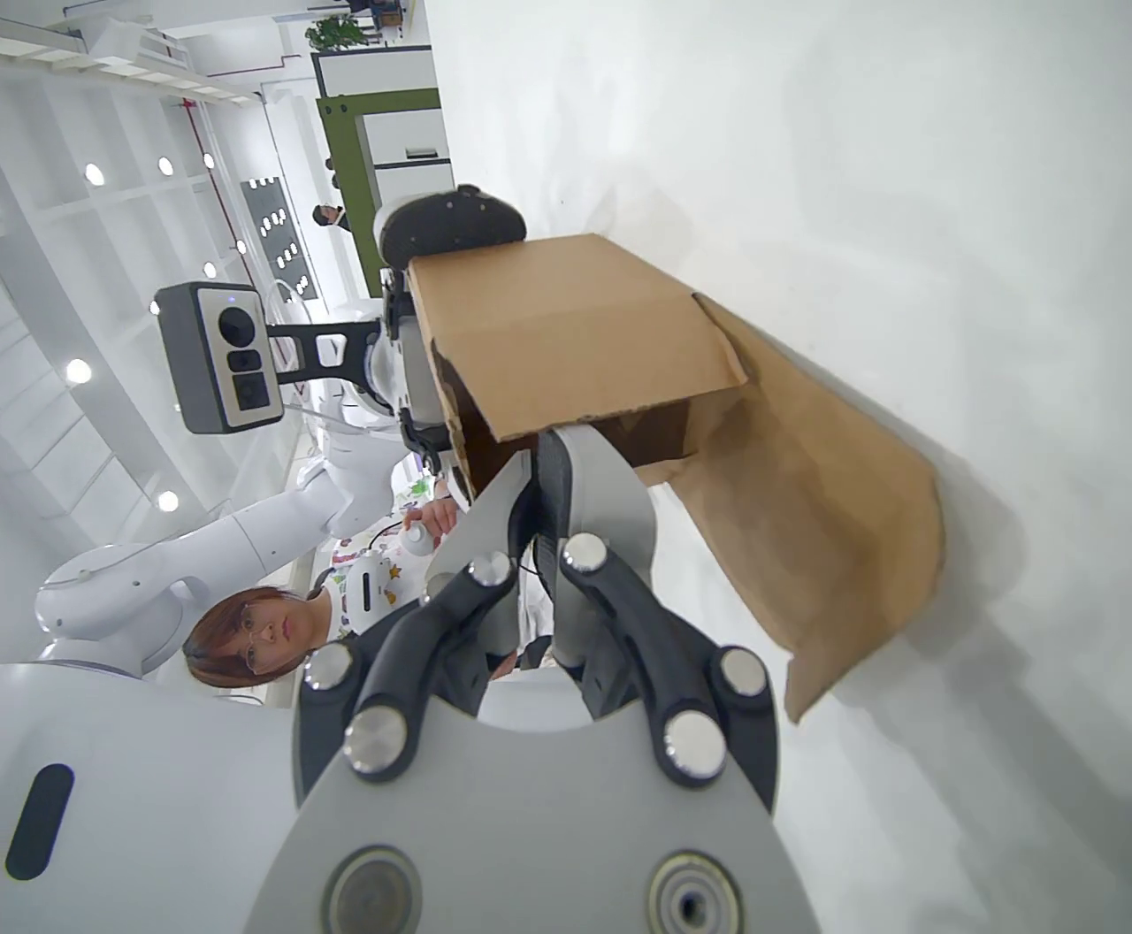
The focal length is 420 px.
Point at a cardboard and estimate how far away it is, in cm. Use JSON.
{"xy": [815, 510], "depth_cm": 9.7}
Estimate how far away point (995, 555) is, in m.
0.063
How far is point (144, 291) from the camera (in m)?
4.357
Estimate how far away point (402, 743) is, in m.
0.053
